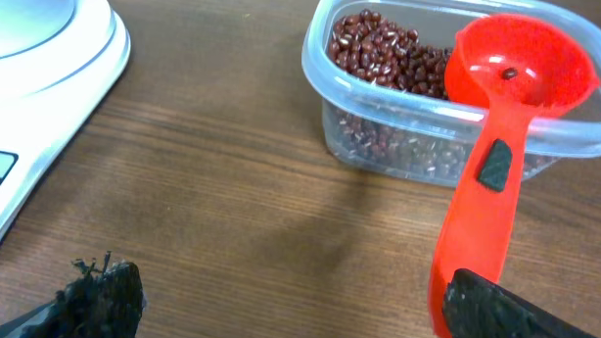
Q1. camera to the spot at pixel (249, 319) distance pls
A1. 15.1 centimeters

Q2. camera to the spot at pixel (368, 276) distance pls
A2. 16.6 centimeters

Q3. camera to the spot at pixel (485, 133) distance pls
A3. 13.1 centimeters

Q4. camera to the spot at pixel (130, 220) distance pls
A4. 17.8 centimeters

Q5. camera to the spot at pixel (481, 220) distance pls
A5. 11.5 centimeters

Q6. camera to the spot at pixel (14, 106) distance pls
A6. 18.9 centimeters

